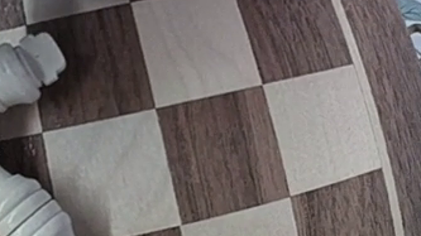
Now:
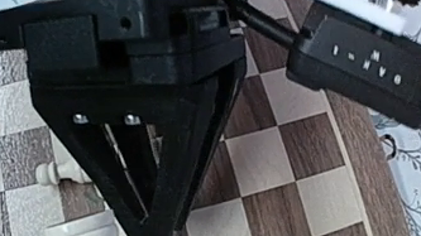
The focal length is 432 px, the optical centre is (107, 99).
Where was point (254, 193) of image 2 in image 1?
[182, 102]
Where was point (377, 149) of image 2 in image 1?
[404, 43]
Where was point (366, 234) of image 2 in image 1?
[385, 191]
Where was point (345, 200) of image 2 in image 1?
[353, 126]
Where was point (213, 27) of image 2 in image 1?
out of view
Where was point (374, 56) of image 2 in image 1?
out of view
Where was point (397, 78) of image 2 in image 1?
out of view
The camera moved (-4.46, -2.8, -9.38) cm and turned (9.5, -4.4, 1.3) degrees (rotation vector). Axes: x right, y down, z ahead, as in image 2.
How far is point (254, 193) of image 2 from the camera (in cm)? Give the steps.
In image 1: (182, 102)
Lens distortion: too large to triangulate
Depth by eye ≈ 20.1 cm
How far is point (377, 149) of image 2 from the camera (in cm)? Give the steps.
In image 1: (404, 43)
Lens distortion: too large to triangulate
Depth by eye ≈ 19.8 cm
